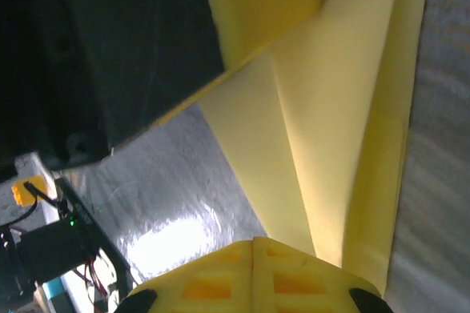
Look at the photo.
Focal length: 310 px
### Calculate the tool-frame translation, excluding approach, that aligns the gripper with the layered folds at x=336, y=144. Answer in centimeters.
right by 2.7 cm, up by 2.7 cm

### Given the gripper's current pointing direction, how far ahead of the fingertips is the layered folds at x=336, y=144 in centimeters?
2.0 cm

